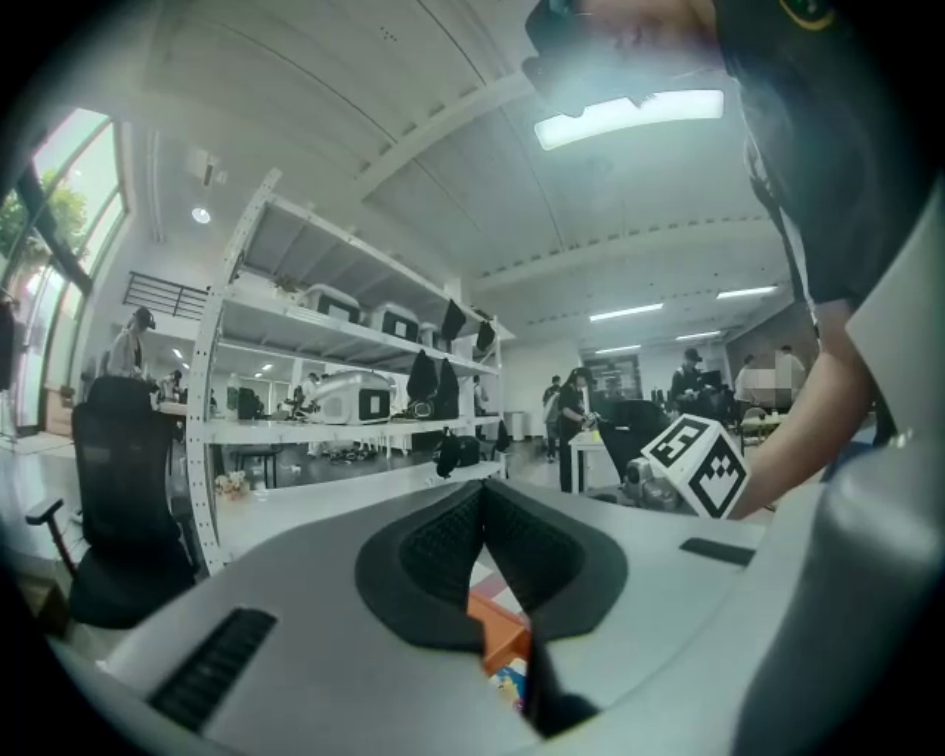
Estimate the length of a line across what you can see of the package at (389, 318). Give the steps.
True size ≈ 27.2 cm
Edge pixels: (372, 312), (418, 328)
Size in the image = √((418 − 372)² + (328 − 312)²) = 49 px
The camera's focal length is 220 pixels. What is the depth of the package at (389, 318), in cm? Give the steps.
Depth = focal length × true size / size in the image = 220 × 27.2 / 49 = 122.1 cm
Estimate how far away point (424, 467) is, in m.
1.715
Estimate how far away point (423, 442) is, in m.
4.055
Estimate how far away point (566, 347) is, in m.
5.099
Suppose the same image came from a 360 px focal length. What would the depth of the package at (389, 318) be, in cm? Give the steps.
Depth = focal length × true size / size in the image = 360 × 27.2 / 49 = 199.8 cm
